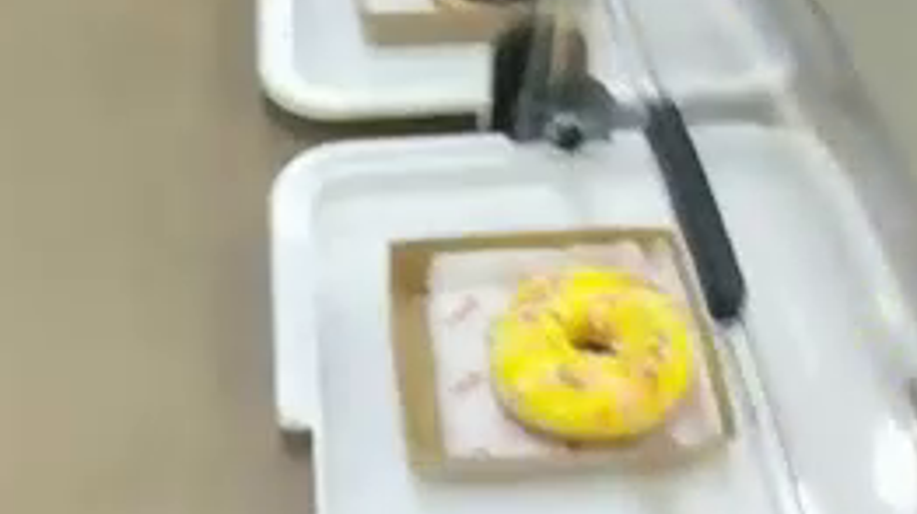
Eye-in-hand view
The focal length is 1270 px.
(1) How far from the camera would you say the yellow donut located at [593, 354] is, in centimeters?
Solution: 56.6 cm.
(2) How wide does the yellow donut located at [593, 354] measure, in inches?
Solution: 3.6 in.
